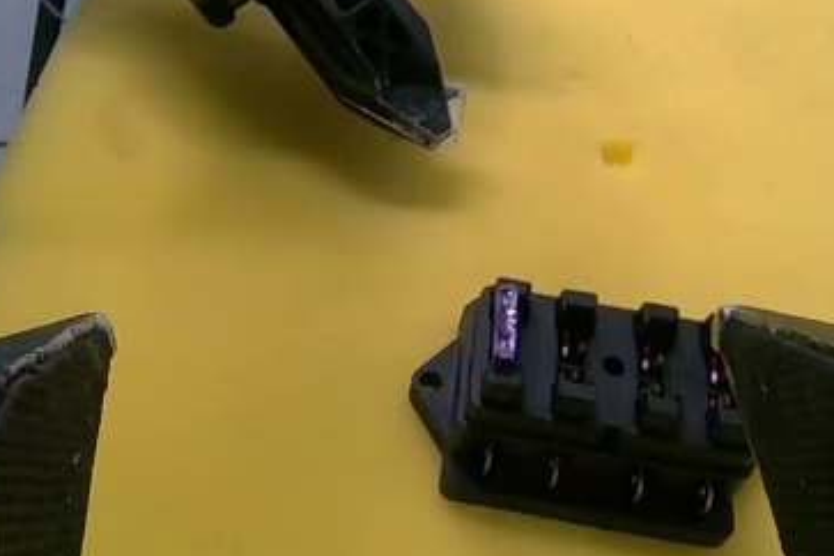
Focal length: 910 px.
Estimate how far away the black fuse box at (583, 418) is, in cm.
19.6
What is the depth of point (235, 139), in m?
0.268
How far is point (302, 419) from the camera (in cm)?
21.1
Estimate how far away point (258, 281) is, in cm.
23.5
